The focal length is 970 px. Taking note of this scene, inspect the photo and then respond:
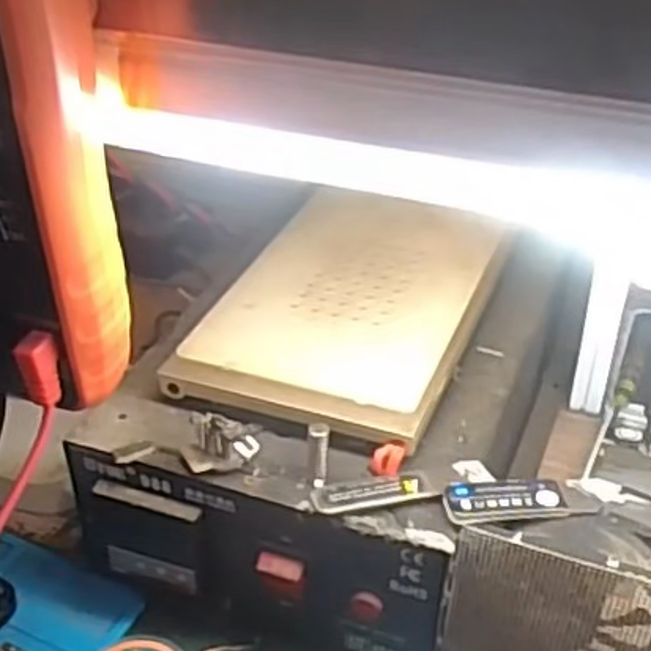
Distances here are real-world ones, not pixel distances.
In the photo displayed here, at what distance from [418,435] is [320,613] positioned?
87mm

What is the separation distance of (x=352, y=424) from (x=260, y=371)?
1.88 inches

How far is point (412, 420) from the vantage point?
0.37m

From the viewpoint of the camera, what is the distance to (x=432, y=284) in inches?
17.77

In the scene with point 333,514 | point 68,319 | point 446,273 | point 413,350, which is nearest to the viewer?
point 68,319

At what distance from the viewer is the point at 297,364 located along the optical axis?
398 millimetres

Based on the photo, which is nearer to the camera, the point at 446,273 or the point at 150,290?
the point at 446,273

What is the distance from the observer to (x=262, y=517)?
1.203ft

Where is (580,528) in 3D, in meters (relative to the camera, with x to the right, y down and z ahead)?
(0.093, 0.074, 0.346)

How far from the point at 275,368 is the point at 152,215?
215 millimetres

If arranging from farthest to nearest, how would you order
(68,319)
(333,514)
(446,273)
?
(446,273)
(333,514)
(68,319)

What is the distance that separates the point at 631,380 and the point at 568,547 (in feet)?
0.69

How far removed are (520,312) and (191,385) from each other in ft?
0.55

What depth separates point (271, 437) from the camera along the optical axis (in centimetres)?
38.8

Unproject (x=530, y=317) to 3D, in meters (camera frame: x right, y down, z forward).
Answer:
(0.098, -0.003, 0.463)

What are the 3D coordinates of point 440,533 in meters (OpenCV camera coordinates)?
(0.042, 0.076, 0.345)

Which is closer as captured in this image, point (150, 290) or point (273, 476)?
point (273, 476)

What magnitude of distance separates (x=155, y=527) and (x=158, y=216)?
244mm

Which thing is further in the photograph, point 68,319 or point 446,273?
point 446,273

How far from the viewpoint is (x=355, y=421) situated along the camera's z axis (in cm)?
37.0

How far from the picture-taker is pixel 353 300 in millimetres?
441

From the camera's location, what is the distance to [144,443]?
1.252ft

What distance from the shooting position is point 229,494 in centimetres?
36.8
